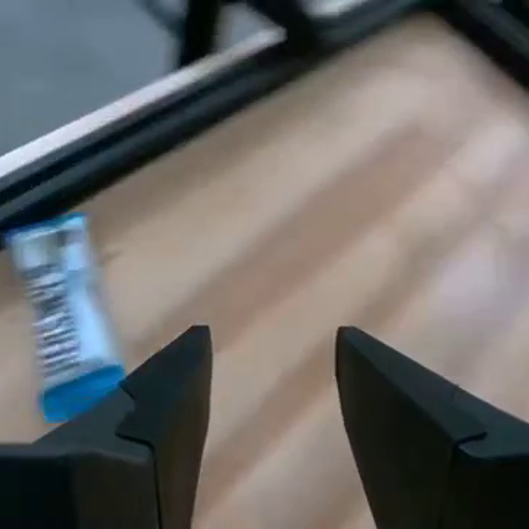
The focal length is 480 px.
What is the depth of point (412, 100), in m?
0.310
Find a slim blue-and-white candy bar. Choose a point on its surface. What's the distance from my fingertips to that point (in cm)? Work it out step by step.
Where the fingertips would meet: at (279, 351), depth ≈ 11.0 cm
Slim blue-and-white candy bar: at (50, 247), depth ≈ 19.9 cm
Forward = object depth - fingertip depth = 19.9 - 11.0 = 8.9 cm
Right of the fingertips ≈ -8.7 cm
Down from the fingertips ≈ -2.8 cm
Distance = √(forward² + right² + down²) = √(8.9² + (-8.7)² + (-2.8)²) = 12.8 cm
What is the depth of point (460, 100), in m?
0.320
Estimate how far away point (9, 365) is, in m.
0.190
